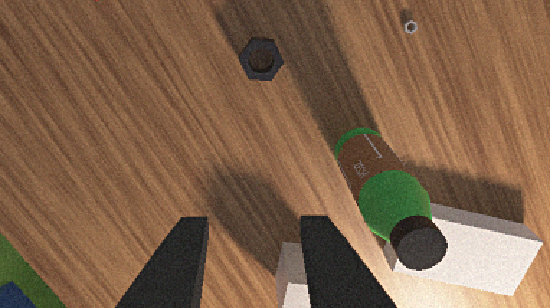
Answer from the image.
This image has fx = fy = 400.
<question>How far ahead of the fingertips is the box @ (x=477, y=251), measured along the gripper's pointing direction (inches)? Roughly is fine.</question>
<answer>Looks like 8 in.</answer>
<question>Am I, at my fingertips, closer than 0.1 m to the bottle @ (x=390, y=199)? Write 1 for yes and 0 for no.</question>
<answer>0</answer>
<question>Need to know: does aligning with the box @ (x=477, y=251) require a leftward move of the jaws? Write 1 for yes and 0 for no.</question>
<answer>0</answer>
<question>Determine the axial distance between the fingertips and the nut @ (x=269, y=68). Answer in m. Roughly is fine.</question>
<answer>Around 0.23 m forward.</answer>
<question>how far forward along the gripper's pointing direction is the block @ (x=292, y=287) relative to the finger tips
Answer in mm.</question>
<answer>166 mm in the pointing direction.</answer>
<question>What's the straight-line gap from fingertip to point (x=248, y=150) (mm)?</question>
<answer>254 mm away.</answer>
